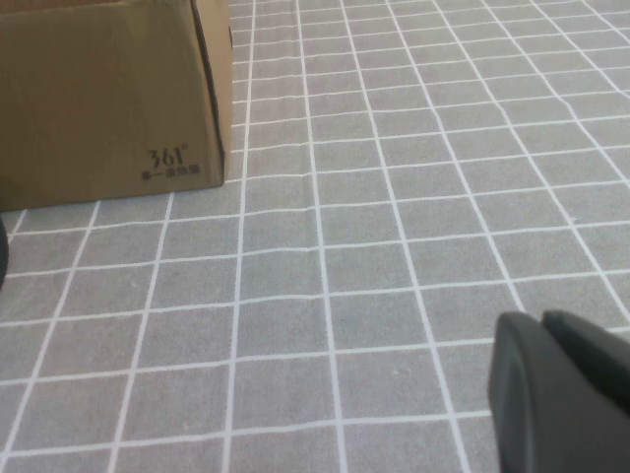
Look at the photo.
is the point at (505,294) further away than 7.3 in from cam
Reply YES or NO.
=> YES
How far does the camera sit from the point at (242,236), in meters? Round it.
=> About 0.36 m
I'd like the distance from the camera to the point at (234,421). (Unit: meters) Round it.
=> About 0.26 m
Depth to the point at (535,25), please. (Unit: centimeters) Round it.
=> About 58 cm
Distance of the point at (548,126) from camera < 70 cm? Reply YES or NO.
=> YES
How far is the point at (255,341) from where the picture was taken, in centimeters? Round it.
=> About 30 cm
